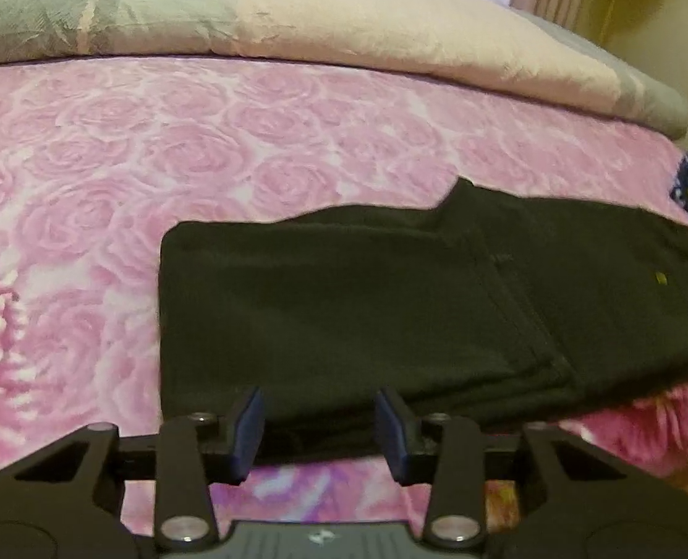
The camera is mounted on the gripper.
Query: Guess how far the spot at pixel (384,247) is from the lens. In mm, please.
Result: 366 mm or so.
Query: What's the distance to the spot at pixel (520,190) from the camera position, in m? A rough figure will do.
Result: That's 0.56 m.
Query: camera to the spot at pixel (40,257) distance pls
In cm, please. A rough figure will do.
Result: It's about 32 cm away.
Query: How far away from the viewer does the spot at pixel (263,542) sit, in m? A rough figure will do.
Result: Maybe 0.06 m.
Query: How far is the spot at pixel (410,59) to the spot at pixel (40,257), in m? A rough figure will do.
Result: That's roughly 0.70 m.
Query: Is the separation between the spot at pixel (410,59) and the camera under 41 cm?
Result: no
